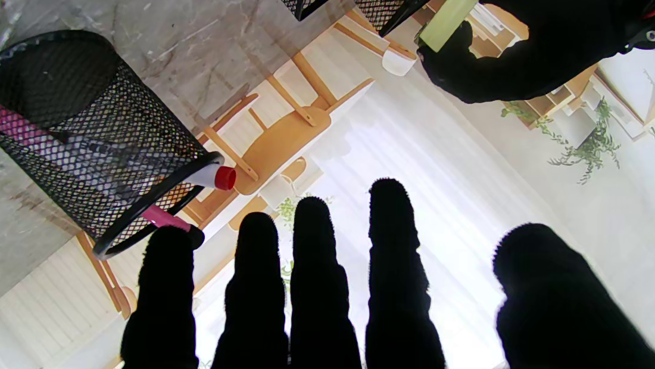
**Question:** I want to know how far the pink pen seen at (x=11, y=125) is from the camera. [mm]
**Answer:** ~162 mm.

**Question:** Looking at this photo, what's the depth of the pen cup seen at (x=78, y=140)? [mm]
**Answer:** ~179 mm.

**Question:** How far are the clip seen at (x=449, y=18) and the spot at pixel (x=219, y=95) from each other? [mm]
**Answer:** ~281 mm.

